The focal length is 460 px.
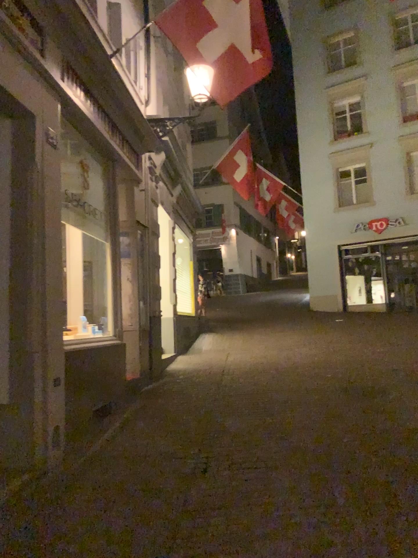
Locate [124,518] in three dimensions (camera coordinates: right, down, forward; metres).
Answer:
(-0.56, 1.63, 3.07)

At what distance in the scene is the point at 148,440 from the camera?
14.7 ft

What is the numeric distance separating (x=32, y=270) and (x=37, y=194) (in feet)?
2.20

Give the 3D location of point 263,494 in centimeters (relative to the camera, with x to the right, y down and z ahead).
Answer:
(39, 158, 330)

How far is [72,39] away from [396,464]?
4.77 meters

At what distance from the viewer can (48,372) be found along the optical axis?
3.92m

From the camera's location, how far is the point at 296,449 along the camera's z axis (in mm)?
4082

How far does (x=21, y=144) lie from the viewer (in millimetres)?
4066

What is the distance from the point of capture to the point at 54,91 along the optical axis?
4309mm

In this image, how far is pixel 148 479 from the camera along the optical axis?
3.65m

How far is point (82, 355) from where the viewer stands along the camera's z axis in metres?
4.73

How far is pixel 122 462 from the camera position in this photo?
3.99m

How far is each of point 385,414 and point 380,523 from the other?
2.15 metres

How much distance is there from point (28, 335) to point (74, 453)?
3.80 feet

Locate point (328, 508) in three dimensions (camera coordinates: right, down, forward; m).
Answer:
(0.80, 1.55, 3.05)

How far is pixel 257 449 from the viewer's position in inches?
164
